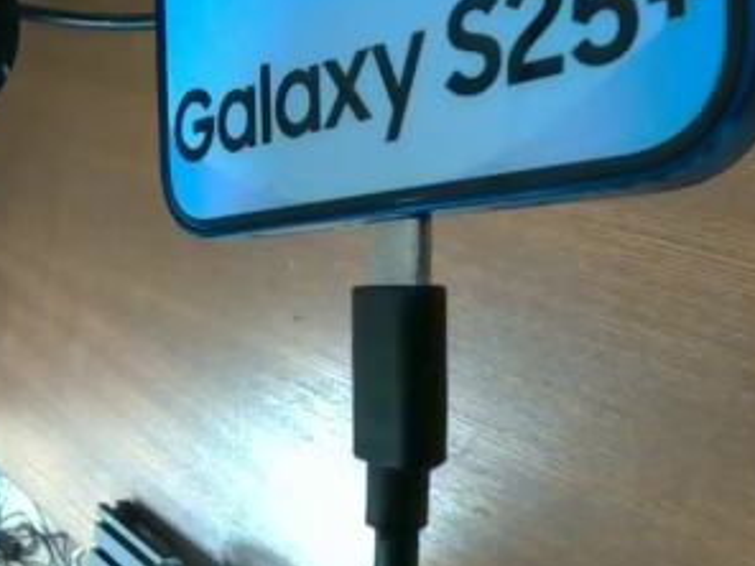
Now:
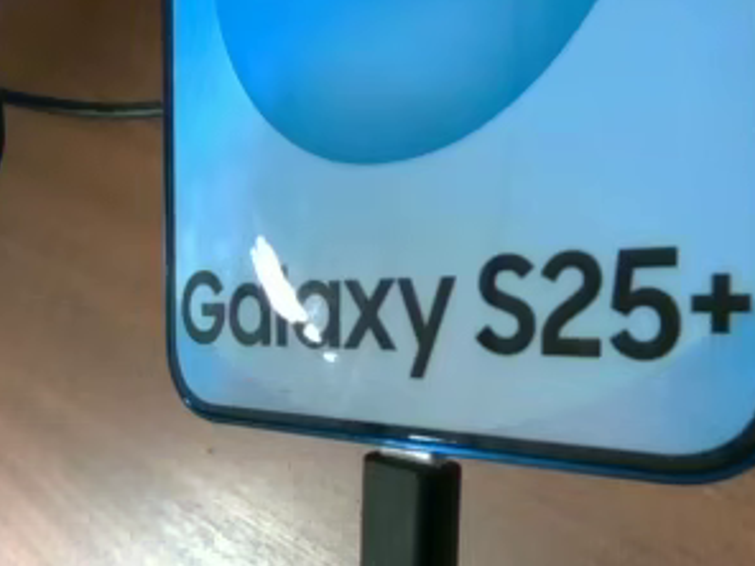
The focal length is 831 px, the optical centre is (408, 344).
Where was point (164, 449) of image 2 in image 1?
[252, 324]
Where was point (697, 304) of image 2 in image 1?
moved
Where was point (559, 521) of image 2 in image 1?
[652, 337]
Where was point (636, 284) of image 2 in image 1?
moved
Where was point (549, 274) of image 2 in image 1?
moved
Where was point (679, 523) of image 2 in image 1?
out of view
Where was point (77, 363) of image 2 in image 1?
[160, 254]
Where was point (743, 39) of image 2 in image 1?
out of view
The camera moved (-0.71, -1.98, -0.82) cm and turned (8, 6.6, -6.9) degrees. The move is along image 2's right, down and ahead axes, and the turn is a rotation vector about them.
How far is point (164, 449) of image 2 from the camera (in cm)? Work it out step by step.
Same point in image 1: (252, 324)
Lens distortion: small
Without the rotation = (252, 324) rotated by (-8, -6.6, 6.9) degrees = (146, 416)
Shift in y = 416 − 449 = -33 px
Pixels from centre = 416 − 344 = 72 px
Depth = (focal length × move down − pixels from centre × move ahead) / shift = (831 × (-1.98) − 72 × (-0.82)) / (-33) = (-1645.38 − (-59.04)) / (-33) = -1586.34 / (-33) = 48.1 cm
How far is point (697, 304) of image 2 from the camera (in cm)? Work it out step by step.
Same point in image 1: it moved, so can't triangulate
Depth by eye ≈ 6.9 cm
